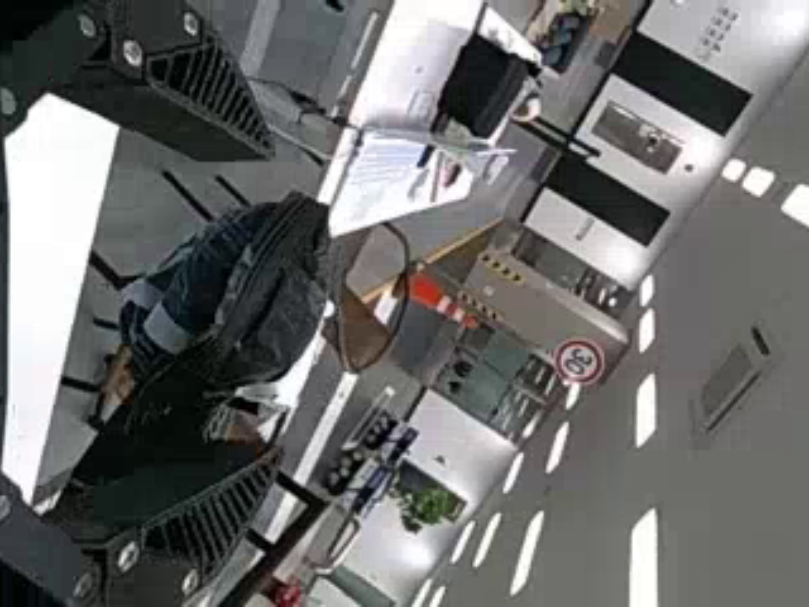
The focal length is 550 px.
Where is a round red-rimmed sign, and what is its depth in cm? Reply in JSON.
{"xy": [580, 357], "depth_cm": 499.6}
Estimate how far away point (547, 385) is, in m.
10.468
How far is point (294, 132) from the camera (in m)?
2.168
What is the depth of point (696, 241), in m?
8.049
